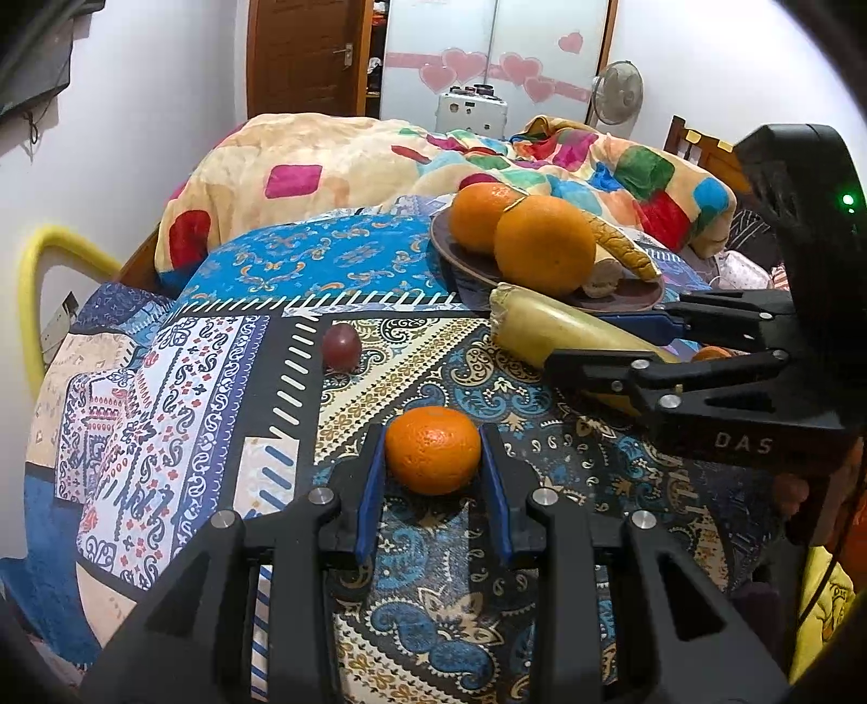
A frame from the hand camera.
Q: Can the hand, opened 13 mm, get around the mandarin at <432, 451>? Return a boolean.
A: false
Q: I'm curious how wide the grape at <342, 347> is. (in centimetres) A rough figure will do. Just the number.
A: 2
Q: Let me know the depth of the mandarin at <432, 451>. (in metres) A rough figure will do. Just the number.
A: 0.10
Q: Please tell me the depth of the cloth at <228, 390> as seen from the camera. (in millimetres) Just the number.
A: 142
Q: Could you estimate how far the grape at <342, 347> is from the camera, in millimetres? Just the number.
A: 154
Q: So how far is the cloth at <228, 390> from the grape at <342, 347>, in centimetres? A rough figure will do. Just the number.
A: 6
